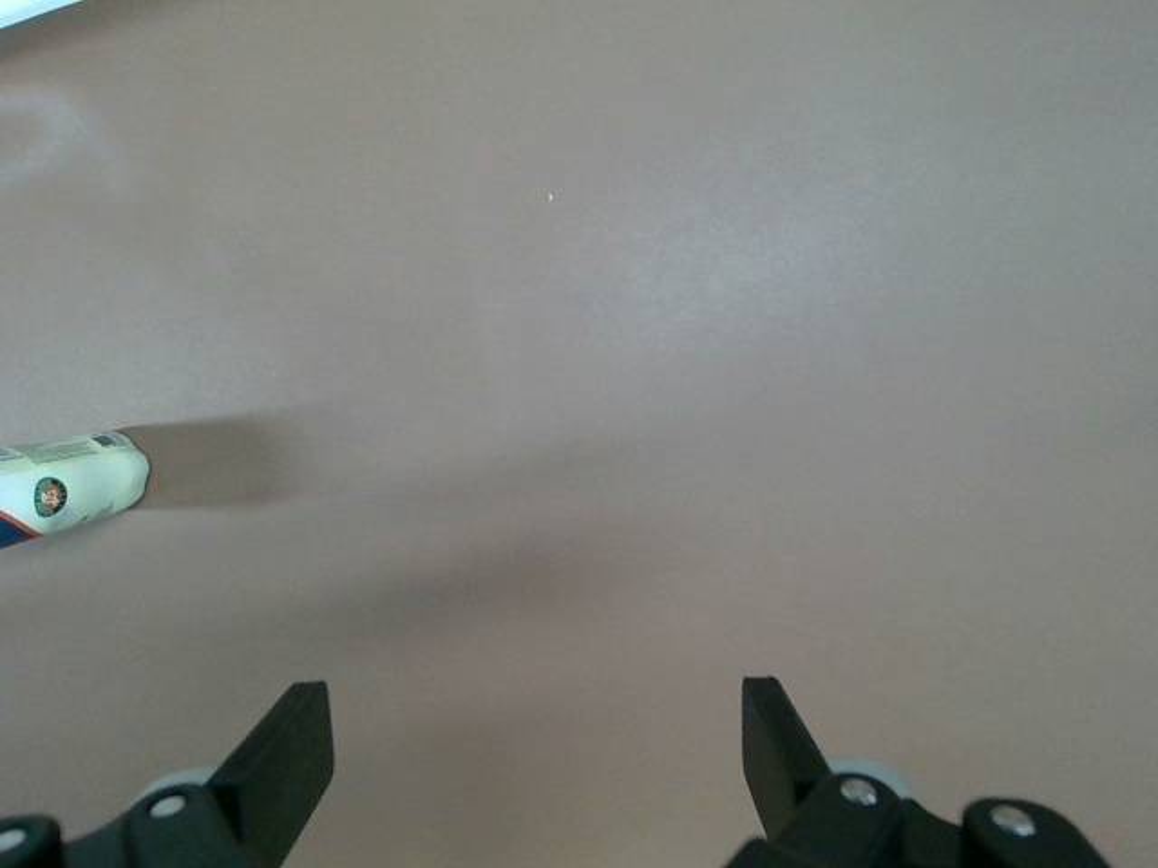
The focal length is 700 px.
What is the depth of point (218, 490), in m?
0.614
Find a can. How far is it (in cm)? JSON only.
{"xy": [75, 487], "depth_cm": 51.9}
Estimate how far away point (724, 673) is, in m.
0.611
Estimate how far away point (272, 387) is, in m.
0.601
